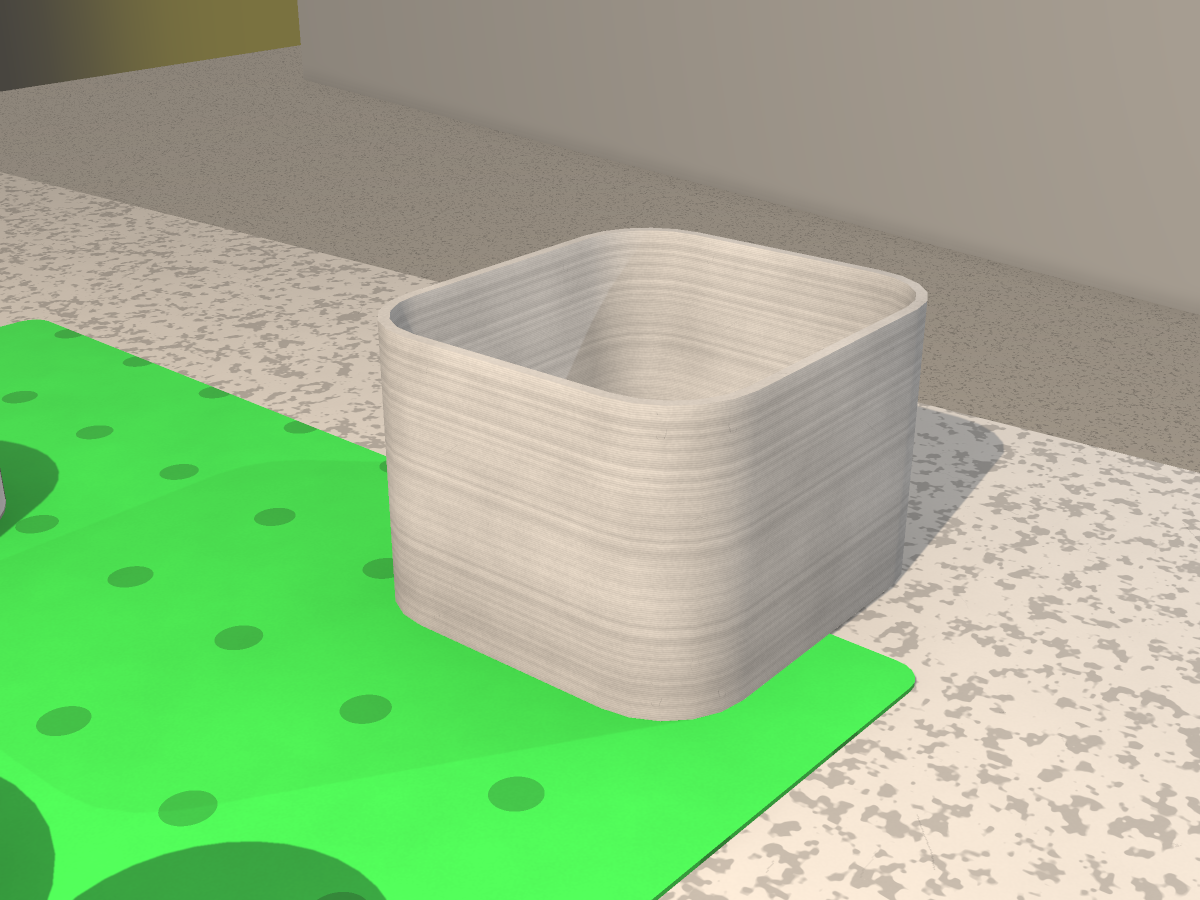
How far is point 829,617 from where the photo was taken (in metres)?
0.397

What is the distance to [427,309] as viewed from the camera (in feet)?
1.334

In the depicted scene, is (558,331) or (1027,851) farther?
(558,331)

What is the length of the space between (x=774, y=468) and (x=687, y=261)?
0.425ft

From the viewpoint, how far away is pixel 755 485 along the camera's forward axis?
34.7 centimetres

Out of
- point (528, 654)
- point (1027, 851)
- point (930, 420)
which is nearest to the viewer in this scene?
point (1027, 851)

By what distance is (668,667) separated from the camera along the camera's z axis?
0.355 meters

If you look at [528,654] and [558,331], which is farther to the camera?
[558,331]

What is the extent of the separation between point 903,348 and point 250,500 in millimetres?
218

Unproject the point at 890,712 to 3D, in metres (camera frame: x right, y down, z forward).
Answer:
(0.073, 0.066, 0.368)

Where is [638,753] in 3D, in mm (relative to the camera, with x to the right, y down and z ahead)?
(9, 73, 349)

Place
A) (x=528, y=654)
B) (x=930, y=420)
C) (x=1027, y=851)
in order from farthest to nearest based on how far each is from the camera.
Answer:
1. (x=930, y=420)
2. (x=528, y=654)
3. (x=1027, y=851)

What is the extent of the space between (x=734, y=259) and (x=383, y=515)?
13.7 centimetres

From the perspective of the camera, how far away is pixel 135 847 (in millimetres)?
318

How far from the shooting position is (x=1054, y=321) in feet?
9.428

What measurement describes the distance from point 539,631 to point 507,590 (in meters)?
0.014

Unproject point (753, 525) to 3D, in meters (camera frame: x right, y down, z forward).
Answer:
(0.037, 0.018, 0.351)

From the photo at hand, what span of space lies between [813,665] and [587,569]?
0.073m

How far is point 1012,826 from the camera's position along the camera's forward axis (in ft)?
1.071

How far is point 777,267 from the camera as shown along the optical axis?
1.452 feet

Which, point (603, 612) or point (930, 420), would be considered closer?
point (603, 612)

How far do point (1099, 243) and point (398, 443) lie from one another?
2.904m

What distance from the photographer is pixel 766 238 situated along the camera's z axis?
11.239ft
